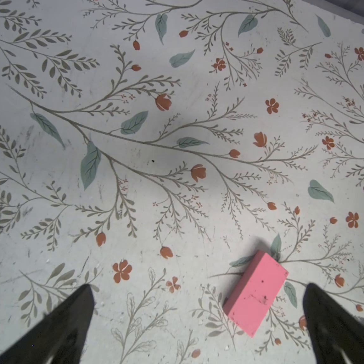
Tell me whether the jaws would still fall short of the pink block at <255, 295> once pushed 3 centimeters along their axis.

Yep.

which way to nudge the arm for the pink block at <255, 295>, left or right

right

